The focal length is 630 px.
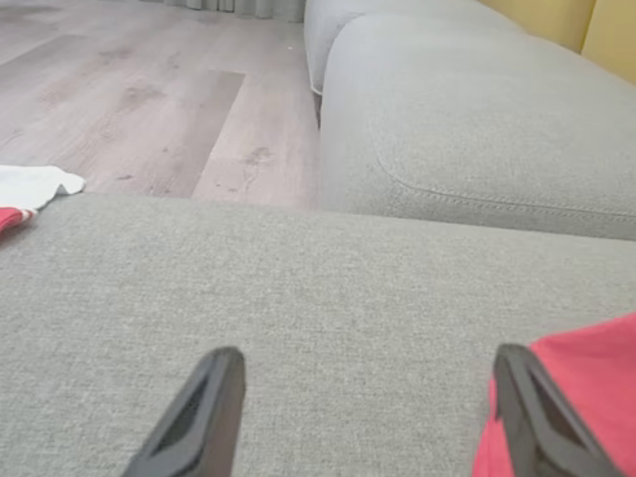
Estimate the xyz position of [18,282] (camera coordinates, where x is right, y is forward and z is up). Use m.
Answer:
(-0.134, 0.294, -0.020)

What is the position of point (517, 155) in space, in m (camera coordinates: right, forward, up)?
(0.204, 0.643, 0.084)

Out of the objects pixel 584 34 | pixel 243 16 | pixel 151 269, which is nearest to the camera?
pixel 151 269

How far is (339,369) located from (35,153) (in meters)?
1.389

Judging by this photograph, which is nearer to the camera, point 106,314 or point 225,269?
point 106,314

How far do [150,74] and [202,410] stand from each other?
2245mm

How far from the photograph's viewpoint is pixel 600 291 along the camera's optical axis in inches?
13.06

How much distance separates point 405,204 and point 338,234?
228mm

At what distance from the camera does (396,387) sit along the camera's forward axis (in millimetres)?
241

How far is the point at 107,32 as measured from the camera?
2711mm

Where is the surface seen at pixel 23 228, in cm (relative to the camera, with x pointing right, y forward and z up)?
(-15.6, 35.0, 0.5)

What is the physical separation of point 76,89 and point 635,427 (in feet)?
6.441

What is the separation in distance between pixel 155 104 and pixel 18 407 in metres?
1.779

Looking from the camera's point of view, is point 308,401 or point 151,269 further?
point 151,269

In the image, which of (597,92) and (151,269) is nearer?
(151,269)

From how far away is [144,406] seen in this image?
0.732 ft

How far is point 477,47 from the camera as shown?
3.692 feet

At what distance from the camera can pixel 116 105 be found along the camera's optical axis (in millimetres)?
1836

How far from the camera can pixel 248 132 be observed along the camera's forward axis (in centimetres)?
177.0

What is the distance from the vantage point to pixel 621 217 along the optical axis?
1.950 ft

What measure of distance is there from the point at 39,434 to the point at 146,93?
189.4cm

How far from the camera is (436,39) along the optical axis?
115.7cm

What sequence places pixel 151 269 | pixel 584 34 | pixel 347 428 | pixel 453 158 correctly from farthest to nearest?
pixel 584 34 > pixel 453 158 > pixel 151 269 > pixel 347 428
